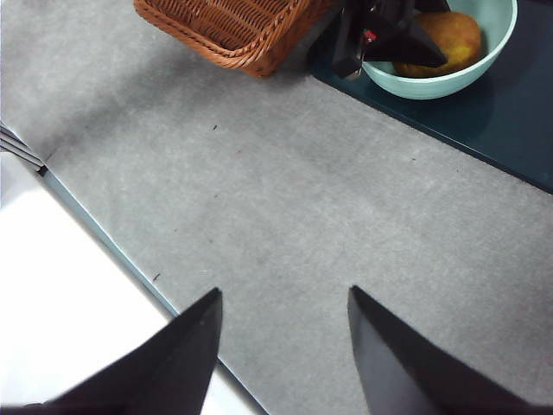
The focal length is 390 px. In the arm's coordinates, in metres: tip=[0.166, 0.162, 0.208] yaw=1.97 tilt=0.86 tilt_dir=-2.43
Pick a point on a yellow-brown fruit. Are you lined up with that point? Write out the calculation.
Yellow-brown fruit: at (449, 40)
Where the gripper would land if lowered vertically: (370, 350)
Offset right in the picture ≈ 0.086 m
Offset up in the picture ≈ 0.215 m
Picture right, in the arm's axes = (cos(yaw), sin(yaw)) = (cos(1.97), sin(1.97)) = (-0.389, 0.921)
Picture up, in the arm's axes = (-sin(yaw), cos(yaw)) = (-0.921, -0.389)
Move = offset right × picture right + offset up × picture up = 0.086 × (-0.389, 0.921) + 0.215 × (-0.921, -0.389) = (-0.231, -0.004) m
New position = tip + move = (0.166, 0.162) + (-0.231, -0.004) = (-0.065, 0.158) m
Distance to move = √((-0.231)² + (-0.004)²) = 0.231 m
Lined up (within 0.02 m)? 0.231 ≥ 0.02, so no
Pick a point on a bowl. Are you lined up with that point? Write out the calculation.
Bowl: at (438, 87)
Where the gripper would land if lowered vertically: (370, 350)
Offset right in the picture ≈ 0.073 m
Offset up in the picture ≈ 0.179 m
Picture right, in the arm's axes = (cos(yaw), sin(yaw)) = (cos(1.97), sin(1.97)) = (-0.389, 0.921)
Picture up, in the arm's axes = (-sin(yaw), cos(yaw)) = (-0.921, -0.389)
Move = offset right × picture right + offset up × picture up = 0.073 × (-0.389, 0.921) + 0.179 × (-0.921, -0.389) = (-0.193, -0.002) m
New position = tip + move = (0.166, 0.162) + (-0.193, -0.002) = (-0.027, 0.160) m
Distance to move = √((-0.193)² + (-0.002)²) = 0.193 m
Lined up (within 0.02 m)? 0.193 ≥ 0.02, so no
